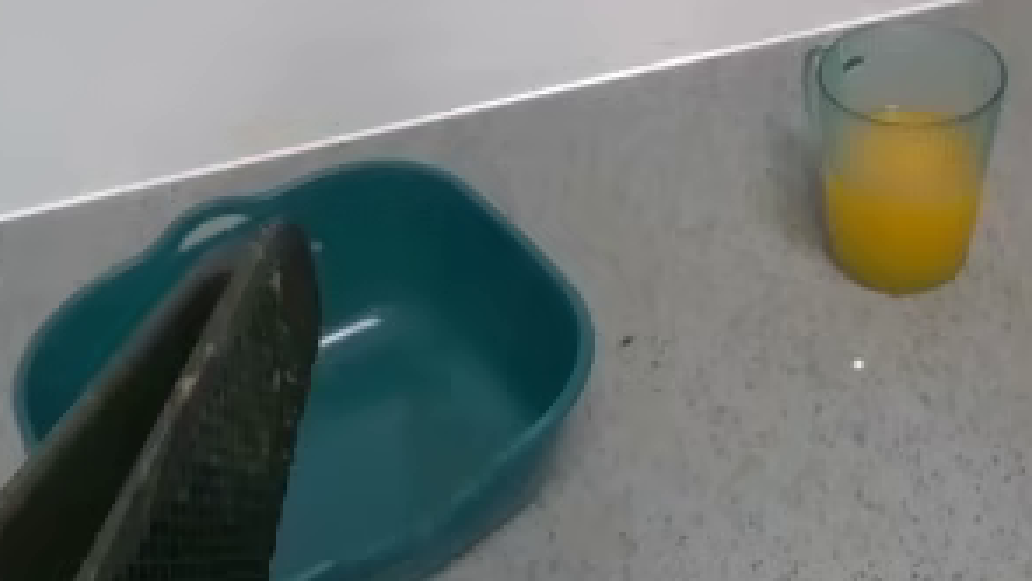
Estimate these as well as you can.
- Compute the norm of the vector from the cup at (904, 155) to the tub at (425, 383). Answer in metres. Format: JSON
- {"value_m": 0.249}
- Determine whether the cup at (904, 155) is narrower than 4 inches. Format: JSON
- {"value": true}
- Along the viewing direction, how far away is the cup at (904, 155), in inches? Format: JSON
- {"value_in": 19.4}
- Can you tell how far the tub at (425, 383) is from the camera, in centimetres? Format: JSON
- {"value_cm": 54.6}
